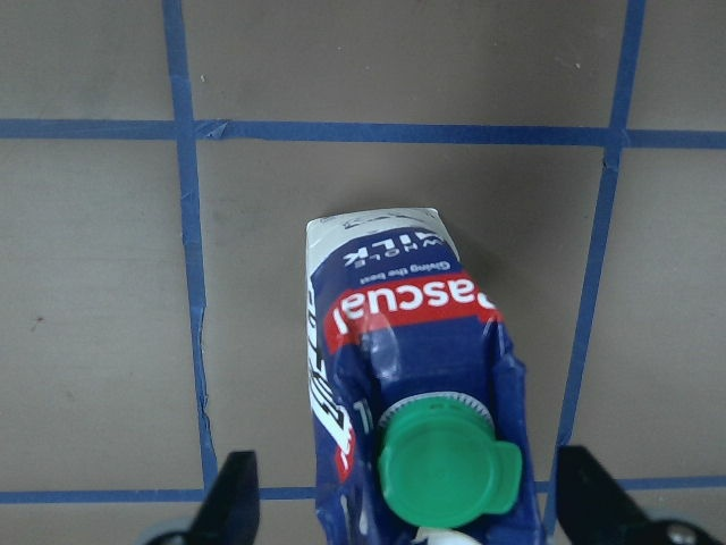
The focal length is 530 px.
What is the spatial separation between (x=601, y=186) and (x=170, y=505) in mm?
346

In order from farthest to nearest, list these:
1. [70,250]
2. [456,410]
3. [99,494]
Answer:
[99,494] → [70,250] → [456,410]

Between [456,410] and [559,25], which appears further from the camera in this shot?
[559,25]

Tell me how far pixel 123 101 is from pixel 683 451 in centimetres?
42.2

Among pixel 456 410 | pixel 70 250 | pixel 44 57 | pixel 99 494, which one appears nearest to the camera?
pixel 456 410

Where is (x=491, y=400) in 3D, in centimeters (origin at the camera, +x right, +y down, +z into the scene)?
(3.3, 3.3, 13.6)

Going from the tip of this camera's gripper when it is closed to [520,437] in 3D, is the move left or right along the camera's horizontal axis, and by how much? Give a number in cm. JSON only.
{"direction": "right", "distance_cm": 2.6}

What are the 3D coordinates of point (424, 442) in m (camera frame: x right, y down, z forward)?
(0.014, 0.041, 0.127)

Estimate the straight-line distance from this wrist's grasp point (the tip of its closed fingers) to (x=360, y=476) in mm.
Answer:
33

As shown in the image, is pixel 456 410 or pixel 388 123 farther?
pixel 388 123

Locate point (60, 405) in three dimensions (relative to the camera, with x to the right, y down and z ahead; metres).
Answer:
(-0.192, 0.084, 0.331)

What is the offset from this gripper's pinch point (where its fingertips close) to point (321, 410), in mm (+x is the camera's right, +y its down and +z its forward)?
(-29, -5, 43)

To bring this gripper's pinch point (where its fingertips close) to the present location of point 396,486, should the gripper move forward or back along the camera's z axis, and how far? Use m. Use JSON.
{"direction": "back", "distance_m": 0.031}

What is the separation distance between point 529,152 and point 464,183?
0.039m

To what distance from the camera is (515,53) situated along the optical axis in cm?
27.9

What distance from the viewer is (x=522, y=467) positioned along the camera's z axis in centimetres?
13.1

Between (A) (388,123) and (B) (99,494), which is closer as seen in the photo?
(A) (388,123)

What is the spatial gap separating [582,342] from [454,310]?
0.753 feet

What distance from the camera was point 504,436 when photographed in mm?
134

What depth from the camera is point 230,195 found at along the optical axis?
29.4 centimetres

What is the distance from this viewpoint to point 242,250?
30.5cm

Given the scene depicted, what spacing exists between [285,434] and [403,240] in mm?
219

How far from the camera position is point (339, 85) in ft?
0.915

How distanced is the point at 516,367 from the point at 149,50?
243 mm

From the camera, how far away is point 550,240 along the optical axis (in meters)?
0.313

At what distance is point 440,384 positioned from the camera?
13.5cm

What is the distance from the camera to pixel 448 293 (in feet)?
0.474
